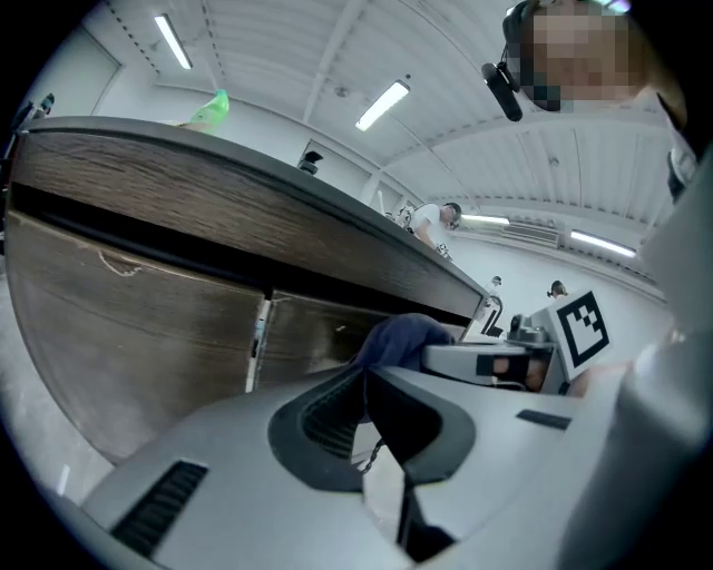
Work out how far the cloth near (x=396, y=337) is from pixel (x=490, y=222). Round it. Reply in plain English.
Roughly 488 centimeters in a straight line.
how far between pixel (x=474, y=307) and pixel (x=291, y=374)
Round it. Reply in plain English.
roughly 35 centimeters
Which of pixel (x=462, y=262) or the cloth near (x=396, y=337) is the shorter distance from the camera? Reply in plain English.
Pretty sure it's the cloth near (x=396, y=337).
Which is farther from the spot the photo was taken from, pixel (x=474, y=307) or pixel (x=291, y=374)? Reply in plain English.
My answer is pixel (x=474, y=307).
Quick one: depth of pixel (x=393, y=345)? Round it. Reply in plain English.
Close to 14 centimeters.
Depth reading at pixel (x=455, y=373)? Round it. Reply in plain English.
It's roughly 14 centimeters from the lens.
Report the point-to-point distance between pixel (x=455, y=373) and pixel (x=462, y=262). Round it. Reply in plain English.
524 centimeters
I want to know how far pixel (x=490, y=222) is from the camera. Round it. Reply in plain English.
Looks like 343 centimeters.
